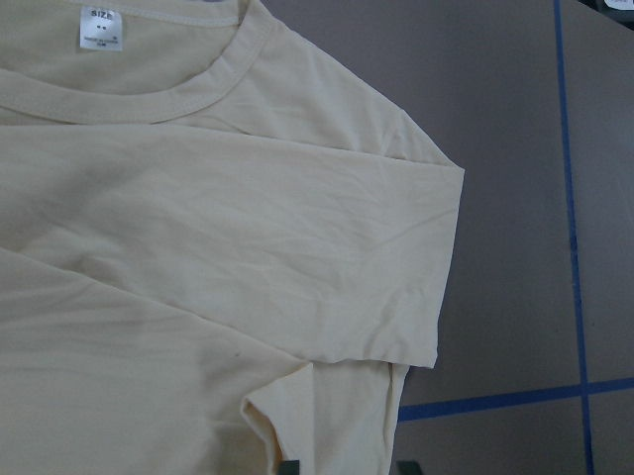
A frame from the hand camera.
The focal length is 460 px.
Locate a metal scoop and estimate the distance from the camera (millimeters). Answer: No metal scoop visible.
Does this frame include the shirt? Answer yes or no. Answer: Yes.
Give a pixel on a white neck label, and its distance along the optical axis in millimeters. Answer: <97, 28>, 246 millimeters
